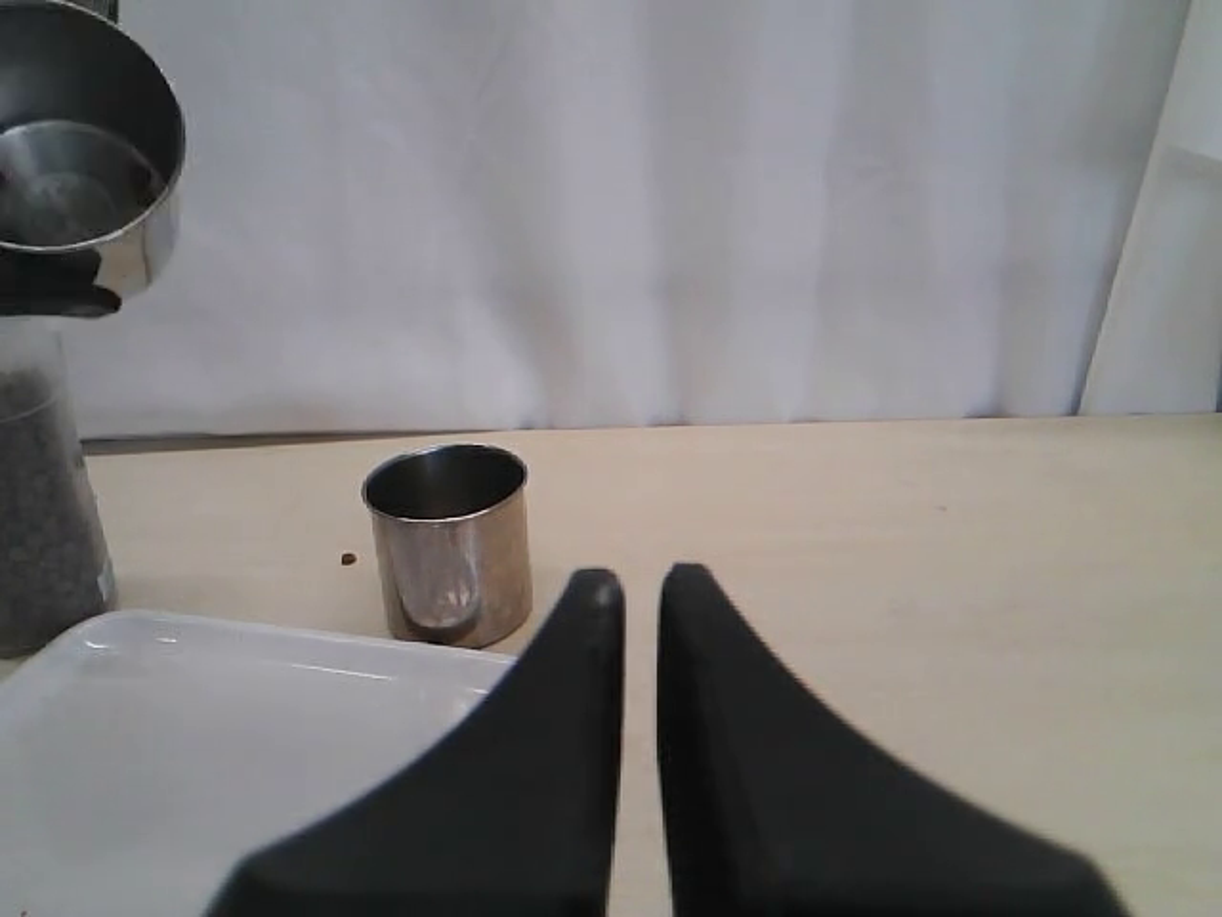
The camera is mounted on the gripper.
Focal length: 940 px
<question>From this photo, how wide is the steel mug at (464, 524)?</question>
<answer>7.4 cm</answer>
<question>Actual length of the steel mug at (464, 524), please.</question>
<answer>10.9 cm</answer>
